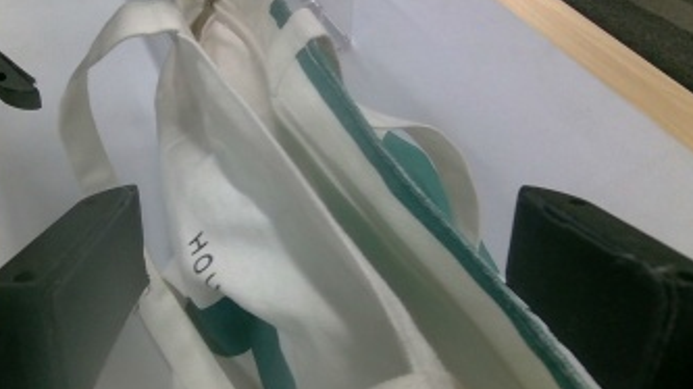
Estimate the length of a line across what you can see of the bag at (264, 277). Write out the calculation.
Actual size ≈ 20.2 cm
Opposite edges: (158, 342), (461, 158)
Size in pixels = √((461 − 158)² + (342 − 158)²) = 354 px
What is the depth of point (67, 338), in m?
0.066
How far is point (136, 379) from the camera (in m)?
0.284
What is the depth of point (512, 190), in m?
0.326
